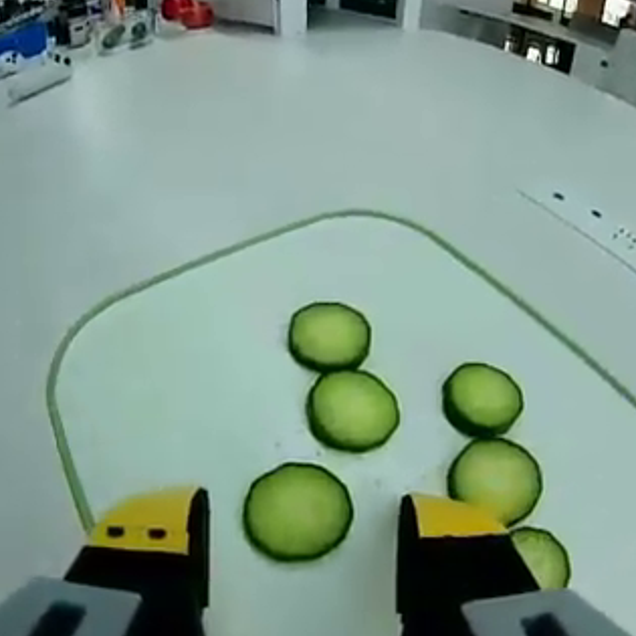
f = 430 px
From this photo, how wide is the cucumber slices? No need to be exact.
From the image, the width of the cucumber slices is estimated at 3 cm.
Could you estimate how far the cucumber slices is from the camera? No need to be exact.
From the lens, the cucumber slices is about 14 cm away.
